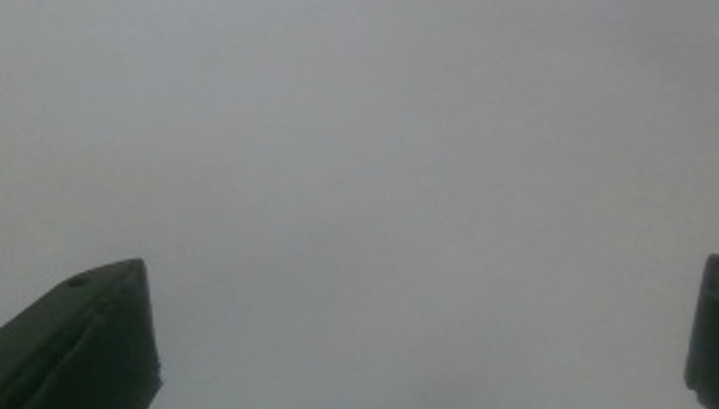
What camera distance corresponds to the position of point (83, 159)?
20.8 centimetres

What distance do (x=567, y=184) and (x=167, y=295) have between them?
158 millimetres

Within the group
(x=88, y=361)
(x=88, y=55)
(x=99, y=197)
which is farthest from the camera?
(x=88, y=55)

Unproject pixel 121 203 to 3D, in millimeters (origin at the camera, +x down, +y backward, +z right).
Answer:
(0, -195, -78)

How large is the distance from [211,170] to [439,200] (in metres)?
0.08

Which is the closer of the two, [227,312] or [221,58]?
[227,312]

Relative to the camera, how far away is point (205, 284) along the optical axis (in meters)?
0.17

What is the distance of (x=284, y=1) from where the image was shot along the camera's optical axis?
1.059ft

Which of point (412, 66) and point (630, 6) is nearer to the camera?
point (412, 66)

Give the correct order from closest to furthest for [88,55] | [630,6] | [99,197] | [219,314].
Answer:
[219,314], [99,197], [88,55], [630,6]

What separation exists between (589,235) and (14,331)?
19.1cm

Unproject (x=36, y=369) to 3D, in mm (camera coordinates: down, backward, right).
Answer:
(18, -65, -36)

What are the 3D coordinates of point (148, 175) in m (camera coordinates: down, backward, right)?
(-0.010, -0.206, -0.073)

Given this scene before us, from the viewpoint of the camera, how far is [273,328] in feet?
0.55

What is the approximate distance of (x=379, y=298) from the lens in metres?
0.18

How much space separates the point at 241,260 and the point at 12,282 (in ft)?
0.21

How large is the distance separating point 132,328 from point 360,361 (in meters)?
0.09

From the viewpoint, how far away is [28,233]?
18.0cm

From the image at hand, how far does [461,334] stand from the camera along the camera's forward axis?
17.4cm

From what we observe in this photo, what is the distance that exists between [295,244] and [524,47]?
7.69 inches

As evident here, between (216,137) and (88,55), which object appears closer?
(216,137)

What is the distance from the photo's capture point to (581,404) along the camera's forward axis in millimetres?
161

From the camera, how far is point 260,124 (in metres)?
0.24
